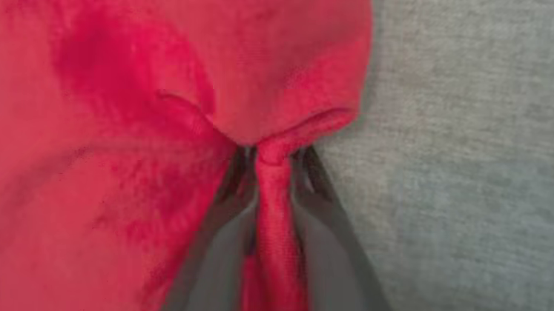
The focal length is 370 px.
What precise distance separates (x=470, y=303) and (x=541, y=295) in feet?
0.049

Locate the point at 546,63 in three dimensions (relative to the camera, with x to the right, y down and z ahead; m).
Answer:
(0.062, -0.021, 0.084)

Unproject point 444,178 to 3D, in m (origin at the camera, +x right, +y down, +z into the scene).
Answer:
(0.040, 0.005, 0.091)

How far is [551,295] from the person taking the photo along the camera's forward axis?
0.087m

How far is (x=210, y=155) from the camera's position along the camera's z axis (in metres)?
0.094

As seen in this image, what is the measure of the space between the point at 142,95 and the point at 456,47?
0.079 meters

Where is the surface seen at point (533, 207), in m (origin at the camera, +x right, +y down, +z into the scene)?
(0.058, 0.012, 0.086)

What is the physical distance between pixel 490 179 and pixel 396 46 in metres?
0.039

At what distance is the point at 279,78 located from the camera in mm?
80

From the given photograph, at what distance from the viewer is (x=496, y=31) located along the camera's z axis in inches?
3.42

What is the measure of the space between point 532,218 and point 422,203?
0.024 m

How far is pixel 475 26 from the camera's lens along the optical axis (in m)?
0.088

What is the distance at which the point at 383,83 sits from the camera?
9.4 cm

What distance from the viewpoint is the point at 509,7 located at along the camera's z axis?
8.6 cm

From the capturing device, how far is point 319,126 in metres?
0.088

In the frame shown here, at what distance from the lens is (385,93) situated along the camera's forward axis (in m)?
0.094

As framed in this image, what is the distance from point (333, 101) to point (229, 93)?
0.078 ft
